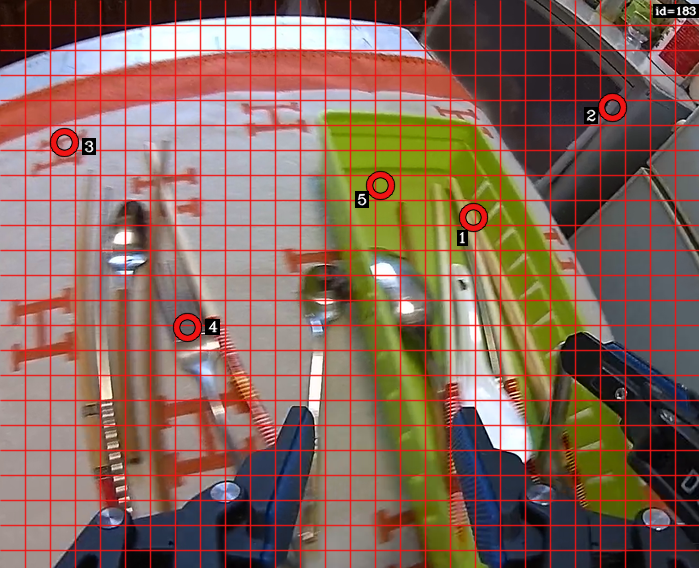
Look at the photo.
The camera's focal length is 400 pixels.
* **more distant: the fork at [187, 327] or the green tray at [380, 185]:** green tray
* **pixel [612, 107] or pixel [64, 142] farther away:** pixel [612, 107]
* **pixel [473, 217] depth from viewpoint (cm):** 27
